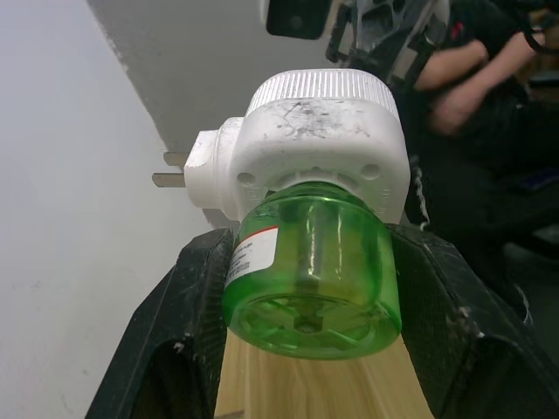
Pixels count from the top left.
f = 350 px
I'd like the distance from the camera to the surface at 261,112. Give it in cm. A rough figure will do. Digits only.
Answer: 10
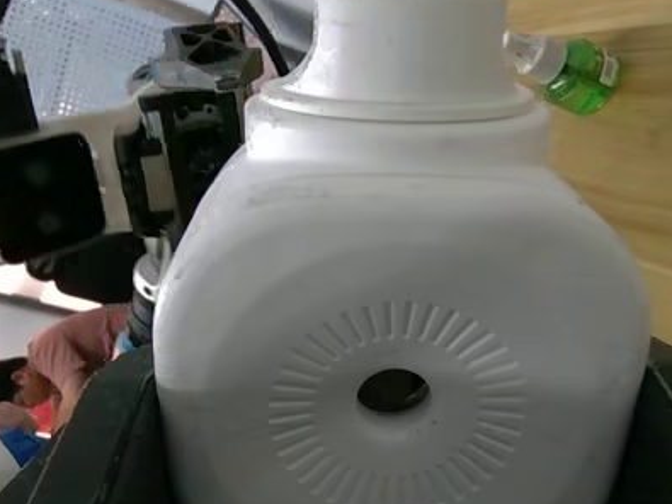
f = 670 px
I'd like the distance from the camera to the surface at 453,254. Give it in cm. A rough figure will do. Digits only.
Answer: 7
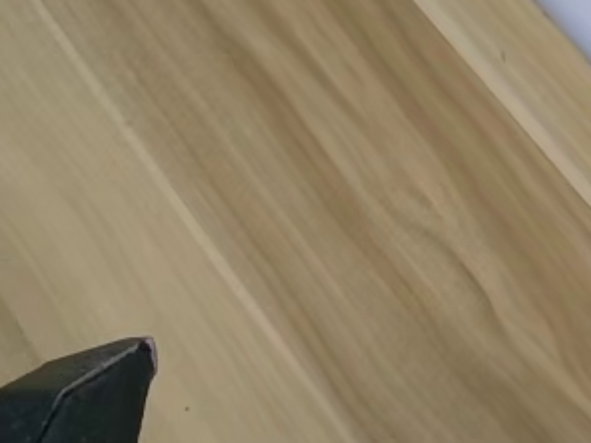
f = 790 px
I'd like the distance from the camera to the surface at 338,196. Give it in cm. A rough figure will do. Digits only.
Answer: 27
